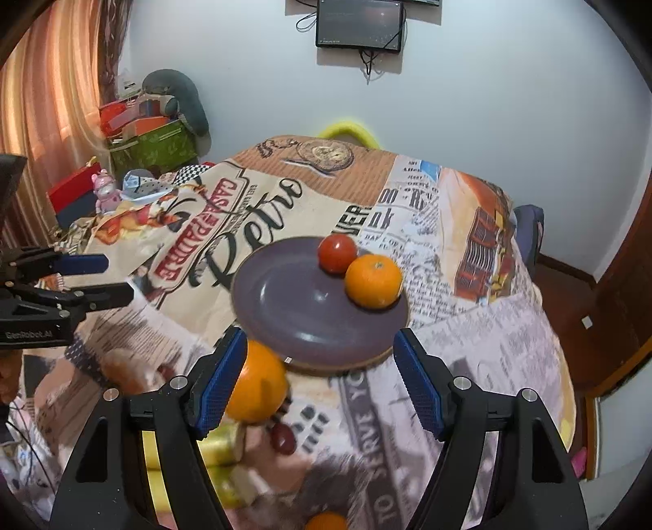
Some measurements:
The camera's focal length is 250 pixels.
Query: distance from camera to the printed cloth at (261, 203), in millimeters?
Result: Its depth is about 415 millimeters.
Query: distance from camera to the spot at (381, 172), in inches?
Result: It's roughly 19.9 inches from the lens.
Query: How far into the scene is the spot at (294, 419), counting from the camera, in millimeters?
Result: Approximately 181 millimeters.
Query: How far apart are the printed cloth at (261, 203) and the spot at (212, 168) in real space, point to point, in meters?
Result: Estimated: 0.137 meters.
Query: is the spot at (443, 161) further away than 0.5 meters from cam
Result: yep
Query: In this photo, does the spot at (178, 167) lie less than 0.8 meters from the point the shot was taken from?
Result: nope
